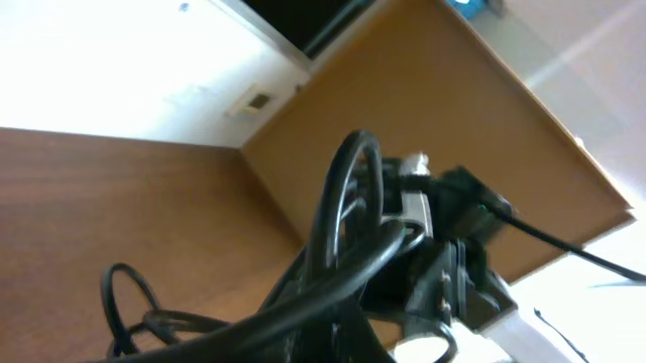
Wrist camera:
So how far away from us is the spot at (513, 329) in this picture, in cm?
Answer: 35.0 cm.
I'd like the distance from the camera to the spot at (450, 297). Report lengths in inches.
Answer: 9.4 in.
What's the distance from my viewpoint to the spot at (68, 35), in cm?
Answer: 47.1 cm.
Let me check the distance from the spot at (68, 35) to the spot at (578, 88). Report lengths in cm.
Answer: 209.9 cm.
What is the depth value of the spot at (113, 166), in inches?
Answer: 26.0 in.
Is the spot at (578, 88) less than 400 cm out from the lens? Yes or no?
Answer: Yes.
